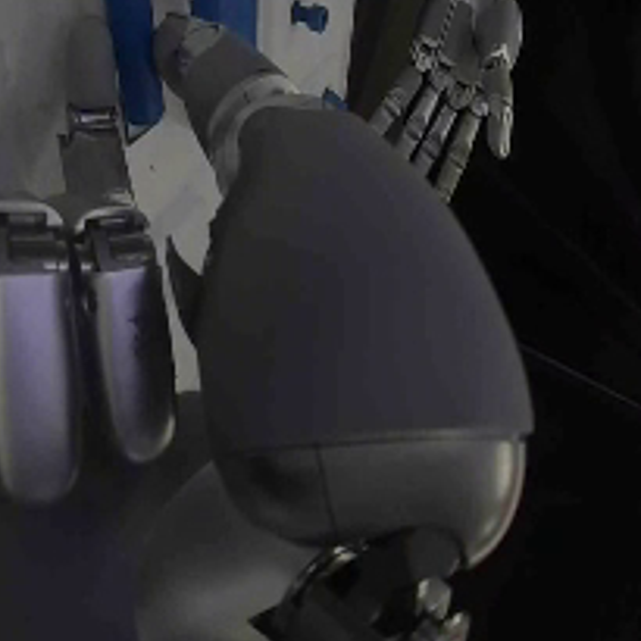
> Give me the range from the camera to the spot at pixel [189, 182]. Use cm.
20cm.
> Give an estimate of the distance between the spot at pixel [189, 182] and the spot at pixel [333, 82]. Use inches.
7in.
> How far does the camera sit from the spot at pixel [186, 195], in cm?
20cm.
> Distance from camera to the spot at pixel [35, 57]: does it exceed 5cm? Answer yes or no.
Yes.
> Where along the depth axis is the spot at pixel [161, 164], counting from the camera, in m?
0.18m.
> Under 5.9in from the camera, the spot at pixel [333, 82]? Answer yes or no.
No.
